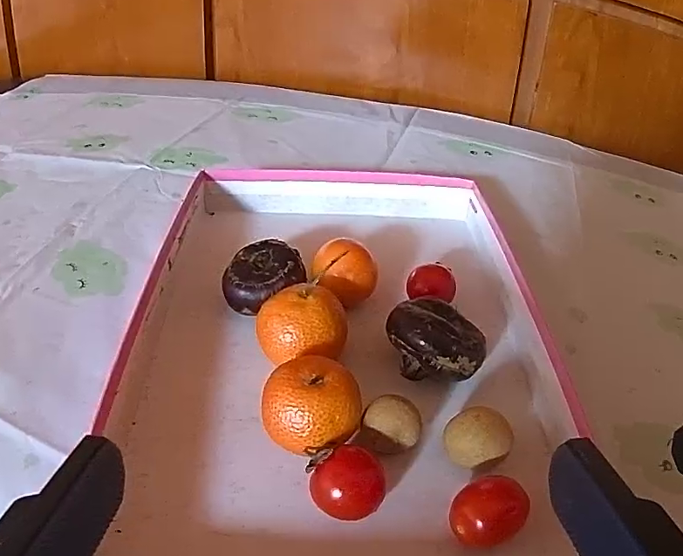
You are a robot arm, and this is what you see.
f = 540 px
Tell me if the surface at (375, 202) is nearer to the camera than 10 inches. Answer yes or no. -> No
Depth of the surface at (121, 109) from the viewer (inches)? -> 20.6 inches
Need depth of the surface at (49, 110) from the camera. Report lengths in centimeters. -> 53.5 centimeters
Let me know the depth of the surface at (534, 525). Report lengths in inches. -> 7.2 inches
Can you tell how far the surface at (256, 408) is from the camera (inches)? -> 8.9 inches
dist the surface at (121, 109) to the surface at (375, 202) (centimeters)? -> 33.5 centimeters
